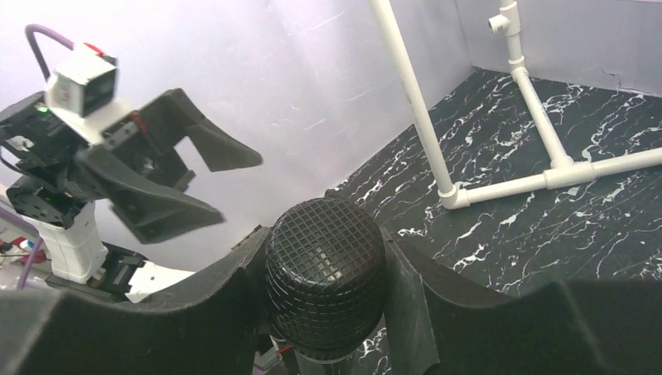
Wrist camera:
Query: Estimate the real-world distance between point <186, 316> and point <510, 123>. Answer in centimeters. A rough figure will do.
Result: Close to 80 centimeters.
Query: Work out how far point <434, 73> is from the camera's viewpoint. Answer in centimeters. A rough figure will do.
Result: I'd estimate 92 centimeters.
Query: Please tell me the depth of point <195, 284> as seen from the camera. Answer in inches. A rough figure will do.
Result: I'd say 3 inches.
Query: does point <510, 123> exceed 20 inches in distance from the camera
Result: yes
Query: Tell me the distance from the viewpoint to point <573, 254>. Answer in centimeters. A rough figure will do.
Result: Roughly 49 centimeters from the viewpoint.
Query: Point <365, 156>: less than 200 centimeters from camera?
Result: yes
